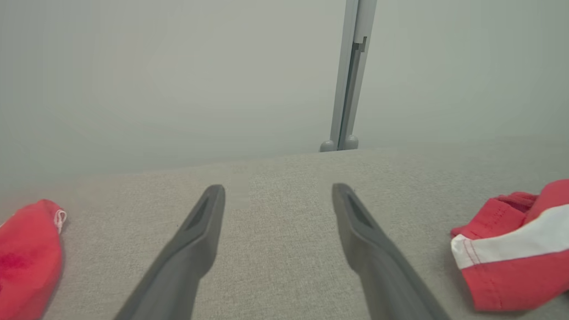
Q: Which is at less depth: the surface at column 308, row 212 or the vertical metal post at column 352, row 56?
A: the surface at column 308, row 212
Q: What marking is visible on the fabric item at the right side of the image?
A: A white stripe
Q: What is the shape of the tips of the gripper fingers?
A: Rounded
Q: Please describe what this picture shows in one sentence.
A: Two grey gripper fingers extend over a grey-beige surface with red fabric items at the left and right edges, and a metal post stands before a pale, hazy background.
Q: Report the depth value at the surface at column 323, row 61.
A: 0.653 metres
